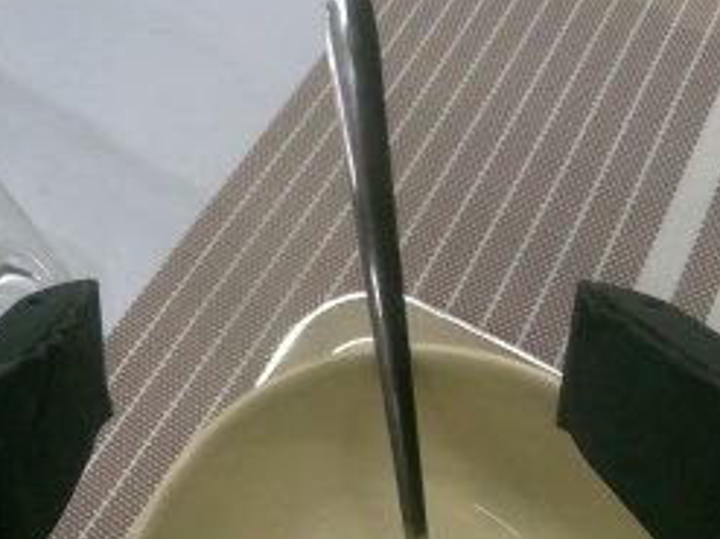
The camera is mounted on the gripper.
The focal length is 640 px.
- Which is farther away in this picture, the spot at column 593, row 190 or the small cream bowl at column 301, row 505?
- the spot at column 593, row 190
- Depth of the spot at column 357, row 508 from the viewer? Give it in centimetres.
- 17.2 cm
- What's the length of the vector from the spot at column 593, row 190 to the small cream bowl at column 301, row 505? Give it in centimetres.
- 15.5 cm
